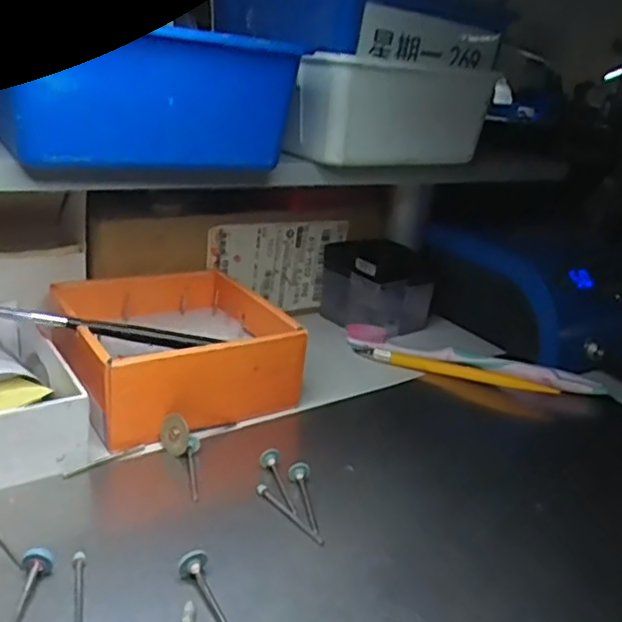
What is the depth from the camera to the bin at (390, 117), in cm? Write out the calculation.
Edges: (291, 103), (482, 125)
Real size parallel to the image plane ≈ 12.9 cm
Size in the image = √((482 - 291)² + (125 - 103)²) = 192 px
Focal length ≈ 630 px
Distance = focal length × real size / size in the image = 630 × 12.9 / 192 = 42.3 cm
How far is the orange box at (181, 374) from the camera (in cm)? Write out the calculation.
Edges: (50, 339), (308, 339)
Real size parallel to the image plane ≈ 15.7 cm
Size in the image = 308 - 50 = 258 px
Distance = focal length × real size / size in the image = 630 × 15.7 / 258 = 38.3 cm
